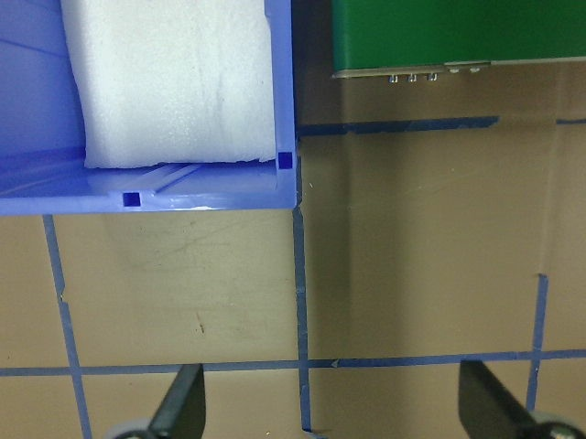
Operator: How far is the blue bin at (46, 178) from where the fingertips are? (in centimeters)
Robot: 26.6
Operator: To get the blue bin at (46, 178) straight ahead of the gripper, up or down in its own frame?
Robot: up
